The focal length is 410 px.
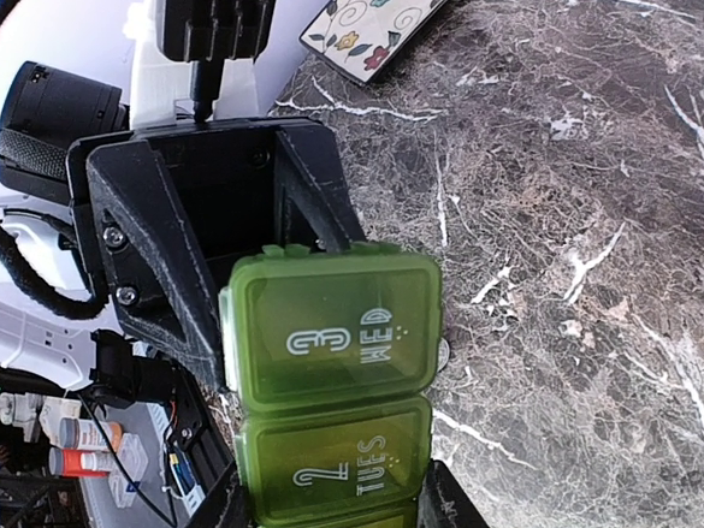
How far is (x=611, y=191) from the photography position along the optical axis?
0.838ft

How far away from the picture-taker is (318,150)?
131 mm

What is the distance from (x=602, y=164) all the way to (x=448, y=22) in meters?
0.246

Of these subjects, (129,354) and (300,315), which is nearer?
(300,315)

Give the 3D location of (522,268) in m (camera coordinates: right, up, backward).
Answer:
(0.126, -0.003, -0.286)

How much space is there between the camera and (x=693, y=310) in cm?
20.1

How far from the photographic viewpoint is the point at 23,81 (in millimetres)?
138

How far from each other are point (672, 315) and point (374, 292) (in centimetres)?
24.6

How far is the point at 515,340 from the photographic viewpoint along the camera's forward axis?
0.275 meters

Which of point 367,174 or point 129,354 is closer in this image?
point 367,174

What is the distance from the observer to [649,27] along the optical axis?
0.252 meters

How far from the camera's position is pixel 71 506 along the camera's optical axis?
2.447 m

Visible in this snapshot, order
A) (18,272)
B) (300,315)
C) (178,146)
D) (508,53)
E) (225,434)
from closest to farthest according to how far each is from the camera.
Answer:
(300,315)
(18,272)
(178,146)
(508,53)
(225,434)

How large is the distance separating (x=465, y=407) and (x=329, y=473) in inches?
9.23

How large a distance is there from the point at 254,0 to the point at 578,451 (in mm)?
295

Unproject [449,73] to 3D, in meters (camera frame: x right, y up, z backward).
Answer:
(0.099, 0.190, -0.376)

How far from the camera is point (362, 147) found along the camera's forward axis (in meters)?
0.423

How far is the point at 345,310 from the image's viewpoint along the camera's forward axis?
73 millimetres

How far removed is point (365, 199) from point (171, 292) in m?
0.323

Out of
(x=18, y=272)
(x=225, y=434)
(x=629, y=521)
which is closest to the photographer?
(x=18, y=272)

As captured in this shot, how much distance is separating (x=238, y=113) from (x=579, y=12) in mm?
346

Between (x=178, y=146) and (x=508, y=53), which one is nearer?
(x=178, y=146)

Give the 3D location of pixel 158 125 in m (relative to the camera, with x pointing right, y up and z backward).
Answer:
(-0.072, 0.052, -0.137)
